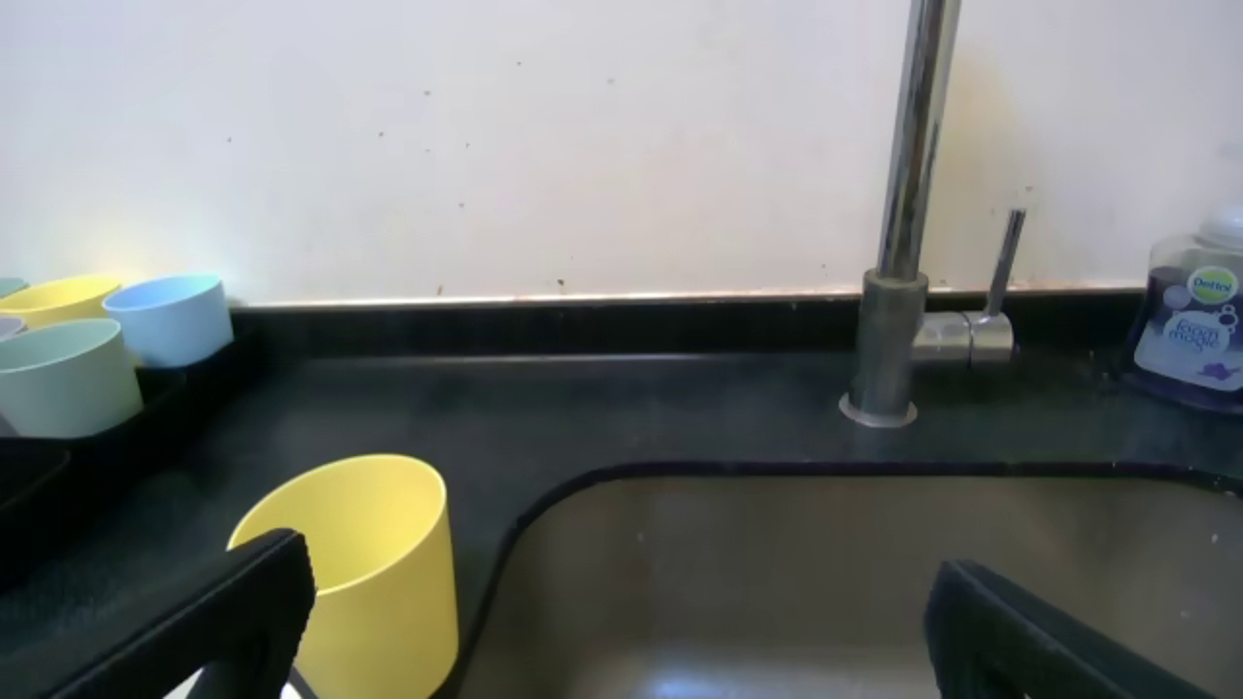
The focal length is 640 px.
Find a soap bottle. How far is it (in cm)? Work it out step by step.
Pixel: (1185, 348)
Edge pixels: (1182, 235), (1182, 400)
Size in the image = 400 - 235 = 165 px
True size ≈ 10.6 cm
Depth = focal length * true size / size in the image = 640 * 10.6 / 165 = 41.1 cm
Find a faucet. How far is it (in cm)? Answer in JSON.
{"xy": [907, 336], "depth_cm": 38.2}
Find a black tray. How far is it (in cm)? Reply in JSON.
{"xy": [67, 476], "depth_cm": 34.7}
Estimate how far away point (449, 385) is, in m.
0.480
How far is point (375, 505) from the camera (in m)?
0.268
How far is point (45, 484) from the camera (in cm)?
33.7
